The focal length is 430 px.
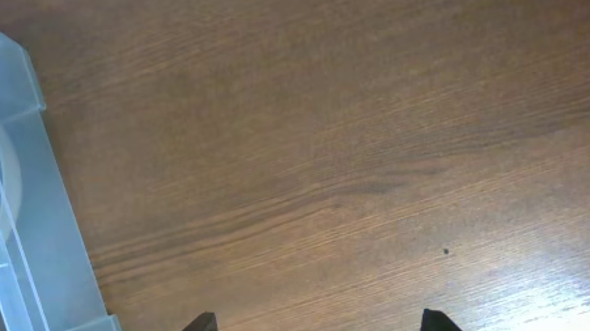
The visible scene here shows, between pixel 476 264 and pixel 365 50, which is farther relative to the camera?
pixel 365 50

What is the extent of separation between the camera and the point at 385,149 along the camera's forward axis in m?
0.39

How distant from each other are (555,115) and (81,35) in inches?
17.69

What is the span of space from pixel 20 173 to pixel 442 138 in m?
0.38

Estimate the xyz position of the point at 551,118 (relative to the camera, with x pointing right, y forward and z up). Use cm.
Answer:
(23.3, 37.6, 4.3)

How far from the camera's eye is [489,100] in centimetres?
38.2

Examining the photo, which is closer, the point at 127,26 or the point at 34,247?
the point at 34,247

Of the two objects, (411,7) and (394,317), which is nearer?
(394,317)

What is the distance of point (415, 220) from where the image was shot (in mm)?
377

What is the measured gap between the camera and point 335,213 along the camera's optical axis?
38.3 cm

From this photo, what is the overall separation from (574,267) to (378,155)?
201 millimetres

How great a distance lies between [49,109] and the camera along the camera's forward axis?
41.4 centimetres

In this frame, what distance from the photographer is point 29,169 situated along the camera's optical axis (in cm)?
39.6

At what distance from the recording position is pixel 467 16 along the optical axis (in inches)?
15.38

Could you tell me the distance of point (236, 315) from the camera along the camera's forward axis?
0.38 meters

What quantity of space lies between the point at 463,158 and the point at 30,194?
1.291 feet

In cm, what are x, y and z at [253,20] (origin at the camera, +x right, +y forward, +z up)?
(-3.9, 40.6, 13.6)

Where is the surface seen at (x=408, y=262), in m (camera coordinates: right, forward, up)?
(0.102, 0.375, -0.087)

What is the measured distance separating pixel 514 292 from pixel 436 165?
132mm

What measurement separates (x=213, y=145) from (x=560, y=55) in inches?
12.95

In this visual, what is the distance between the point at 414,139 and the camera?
1.260 ft
